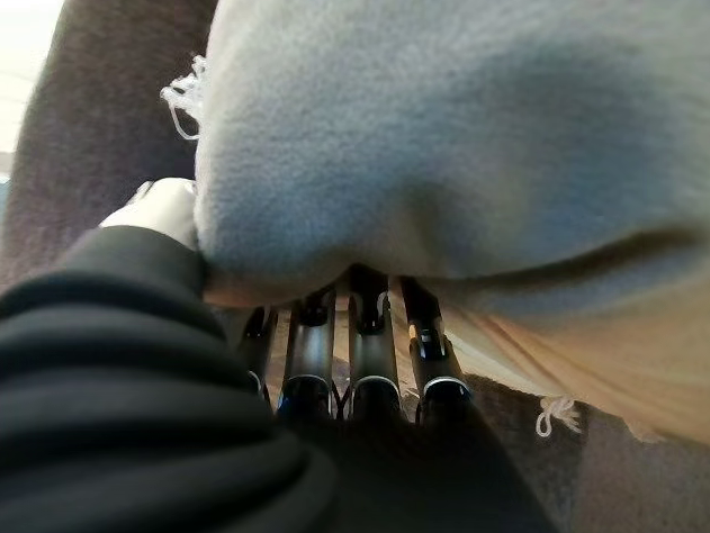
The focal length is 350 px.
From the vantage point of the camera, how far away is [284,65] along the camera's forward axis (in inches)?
2.87

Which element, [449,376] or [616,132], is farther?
[449,376]

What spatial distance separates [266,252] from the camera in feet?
0.260

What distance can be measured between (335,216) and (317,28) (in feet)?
0.127

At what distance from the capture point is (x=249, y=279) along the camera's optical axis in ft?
0.273

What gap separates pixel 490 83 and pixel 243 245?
6.0 cm

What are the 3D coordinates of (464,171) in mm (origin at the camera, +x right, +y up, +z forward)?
(21, 19, 71)

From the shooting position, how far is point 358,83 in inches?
2.78

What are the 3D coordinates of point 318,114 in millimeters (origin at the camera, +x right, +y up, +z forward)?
(-8, 33, 73)

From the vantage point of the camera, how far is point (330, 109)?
7.2 centimetres

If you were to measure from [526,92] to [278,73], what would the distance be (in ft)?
0.161

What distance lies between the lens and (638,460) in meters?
0.233

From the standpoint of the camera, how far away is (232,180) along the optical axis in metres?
0.077

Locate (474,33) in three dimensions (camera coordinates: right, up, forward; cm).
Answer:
(2.1, 4.2, 6.3)

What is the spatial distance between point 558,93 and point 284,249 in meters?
0.060

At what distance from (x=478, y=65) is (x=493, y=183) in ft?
0.071

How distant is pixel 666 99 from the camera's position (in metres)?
0.060

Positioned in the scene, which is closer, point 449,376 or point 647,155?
point 647,155

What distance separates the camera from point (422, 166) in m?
0.071

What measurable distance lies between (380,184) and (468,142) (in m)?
0.018
